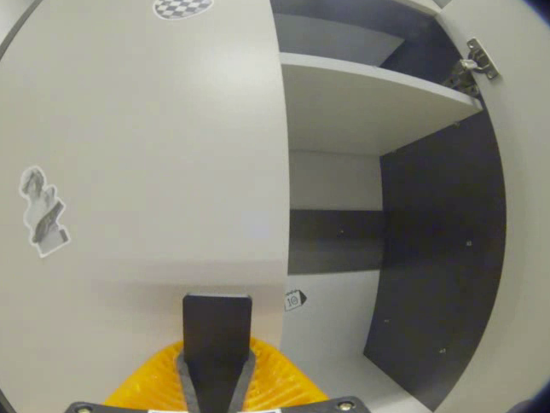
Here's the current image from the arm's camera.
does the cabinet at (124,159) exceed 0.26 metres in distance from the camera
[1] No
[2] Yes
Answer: [1] No
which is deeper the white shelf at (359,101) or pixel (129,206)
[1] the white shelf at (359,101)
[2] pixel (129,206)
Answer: [1] the white shelf at (359,101)
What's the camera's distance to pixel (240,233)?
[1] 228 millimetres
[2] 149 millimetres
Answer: [2] 149 millimetres
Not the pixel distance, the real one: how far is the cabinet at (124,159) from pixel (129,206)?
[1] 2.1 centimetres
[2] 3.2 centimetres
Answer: [2] 3.2 centimetres
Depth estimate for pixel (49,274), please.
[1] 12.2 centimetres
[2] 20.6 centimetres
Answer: [1] 12.2 centimetres
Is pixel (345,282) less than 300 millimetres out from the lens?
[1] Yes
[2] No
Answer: [2] No
